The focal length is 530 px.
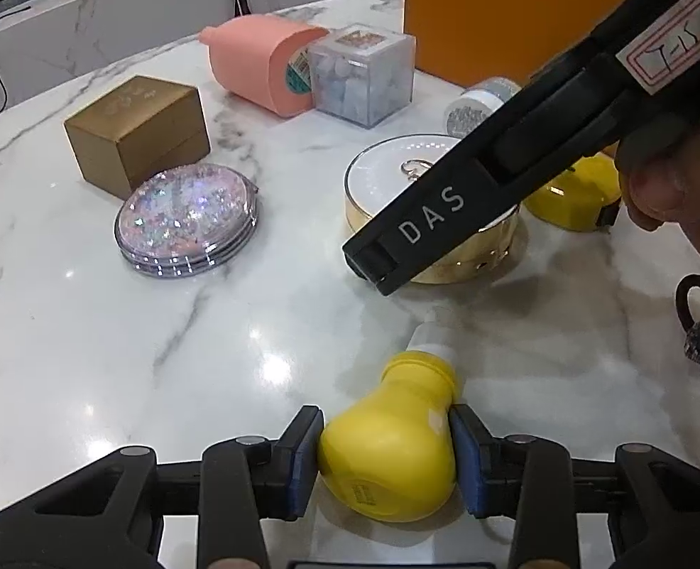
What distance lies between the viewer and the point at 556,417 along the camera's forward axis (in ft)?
0.552

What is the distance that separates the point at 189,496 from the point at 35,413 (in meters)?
0.122

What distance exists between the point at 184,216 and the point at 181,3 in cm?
119.1

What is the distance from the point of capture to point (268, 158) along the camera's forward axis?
27.9cm

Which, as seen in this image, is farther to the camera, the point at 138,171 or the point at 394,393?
the point at 138,171

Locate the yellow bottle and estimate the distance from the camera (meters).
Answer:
(388, 460), 0.113 meters

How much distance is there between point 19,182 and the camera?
0.943 ft

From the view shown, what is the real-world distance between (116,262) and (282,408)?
0.114 m

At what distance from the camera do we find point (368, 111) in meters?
0.288

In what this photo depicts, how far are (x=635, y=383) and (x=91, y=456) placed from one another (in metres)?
0.199

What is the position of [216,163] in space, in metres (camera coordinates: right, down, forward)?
(-0.073, -0.066, 0.279)

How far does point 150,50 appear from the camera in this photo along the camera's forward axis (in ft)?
1.345

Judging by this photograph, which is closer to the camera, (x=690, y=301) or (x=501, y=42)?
(x=690, y=301)

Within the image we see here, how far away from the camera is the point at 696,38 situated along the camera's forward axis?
7.8 centimetres

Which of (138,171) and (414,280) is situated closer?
(414,280)

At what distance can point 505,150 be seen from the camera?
0.117m

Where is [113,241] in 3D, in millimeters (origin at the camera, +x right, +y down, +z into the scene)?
(-115, -21, 240)

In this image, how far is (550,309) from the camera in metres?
0.199
